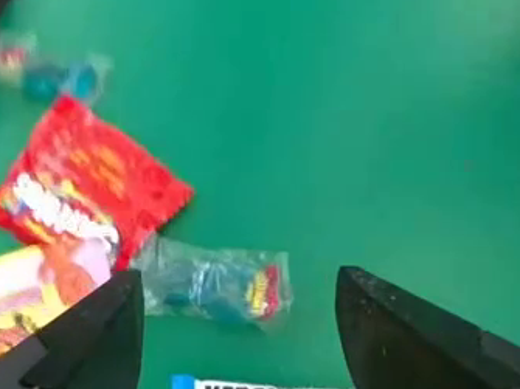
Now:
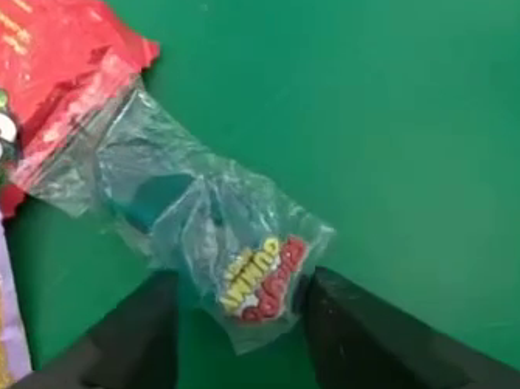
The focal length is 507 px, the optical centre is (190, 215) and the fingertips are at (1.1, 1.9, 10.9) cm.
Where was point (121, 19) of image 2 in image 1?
[172, 175]
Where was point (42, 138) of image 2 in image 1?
[131, 242]
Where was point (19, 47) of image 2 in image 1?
[118, 192]
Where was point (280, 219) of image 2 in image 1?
[257, 262]
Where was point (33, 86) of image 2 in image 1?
[126, 213]
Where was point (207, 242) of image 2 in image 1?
[230, 291]
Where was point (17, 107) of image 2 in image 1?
[118, 224]
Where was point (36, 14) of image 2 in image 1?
[127, 174]
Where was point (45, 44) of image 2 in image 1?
[131, 190]
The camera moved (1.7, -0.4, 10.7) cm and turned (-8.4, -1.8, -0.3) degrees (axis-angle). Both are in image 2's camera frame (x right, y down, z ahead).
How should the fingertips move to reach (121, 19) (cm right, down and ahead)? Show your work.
Match in image 1: (172, 175)
Lens distortion: small
With the camera's turn undone = (172, 175) rotated by (8.4, 1.8, 0.3) degrees = (188, 99)
Shift in y = 99 - 19 = 80 px
Pixels from centre = 99 - 215 = -116 px
Depth = (focal length · move down - pixels from centre · move ahead) / shift = (507 · (-0.4) - (-116) · 10.7) / 80 = (-202.8 - (-1241.2)) / 80 = 1038.4 / 80 = 13.0 cm
Right of the camera = (x - centre x) · depth / focal length = (121 - 190) · 13.0 / 507 = -1.8 cm
Down from the camera = (y - centre y) · depth / focal length = (19 - 215) · 13.0 / 507 = -5.0 cm
Offset = (right, down, depth) - fingertips = (-1.8, -5.0, 13.0) - (1.1, 1.9, 10.9) = (-2.9, -6.9, 2.1) cm
Between the fingers? no
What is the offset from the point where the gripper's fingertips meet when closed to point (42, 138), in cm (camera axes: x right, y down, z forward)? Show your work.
Match in image 1: (131, 242)
Lens distortion: small
With the camera's turn undone = (131, 242) rotated by (8.4, 1.8, 0.3) degrees = (147, 167)
Shift in x = 147 - 42 = 105 px
Pixels from centre = 147 - 190 = -43 px
Depth = (focal length · move right - pixels from centre · move ahead) / shift = (507 · 1.7 - (-43) · 10.7) / 105 = (861.9 - (-460.1)) / 105 = 1322 / 105 = 12.6 cm
Right of the camera = (x - centre x) · depth / focal length = (42 - 190) · 12.6 / 507 = -3.7 cm
Down from the camera = (y - centre y) · depth / focal length = (138 - 215) · 12.6 / 507 = -1.9 cm
Offset = (right, down, depth) - fingertips = (-3.7, -1.9, 12.6) - (1.1, 1.9, 10.9) = (-4.8, -3.8, 1.7) cm
Between the fingers? no
